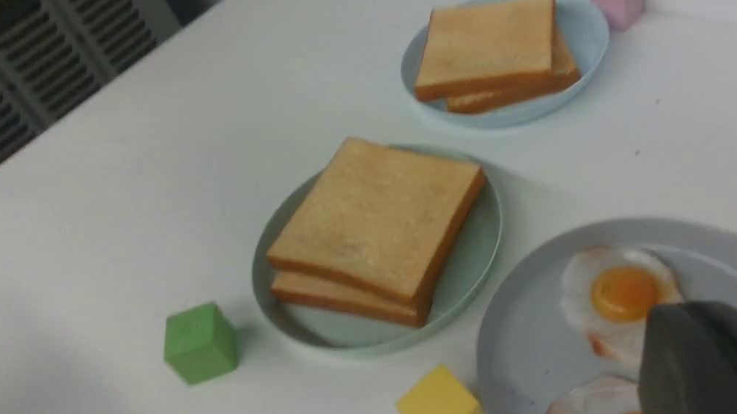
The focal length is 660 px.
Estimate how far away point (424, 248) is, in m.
0.430
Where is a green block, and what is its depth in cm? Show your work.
Position in the image: (198, 330)
Opposite edges: (164, 355), (234, 332)
Size in the image = √((234 - 164)² + (355 - 332)²) = 74 px
Actual size ≈ 4.7 cm
Distance = focal length × actual size / size in the image = 660 × 4.7 / 74 = 41.9 cm
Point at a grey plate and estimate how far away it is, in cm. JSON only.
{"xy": [538, 359], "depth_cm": 39.6}
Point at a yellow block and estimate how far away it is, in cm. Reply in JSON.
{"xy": [439, 409], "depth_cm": 35.6}
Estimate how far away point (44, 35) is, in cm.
97.4
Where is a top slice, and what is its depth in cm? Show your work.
Position in the image: (489, 42)
Opposite edges: (422, 56), (551, 37)
Size in the image = √((551 - 422)² + (56 - 37)²) = 130 px
Actual size ≈ 11.1 cm
Distance = focal length × actual size / size in the image = 660 × 11.1 / 130 = 56.4 cm
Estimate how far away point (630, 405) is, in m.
0.357
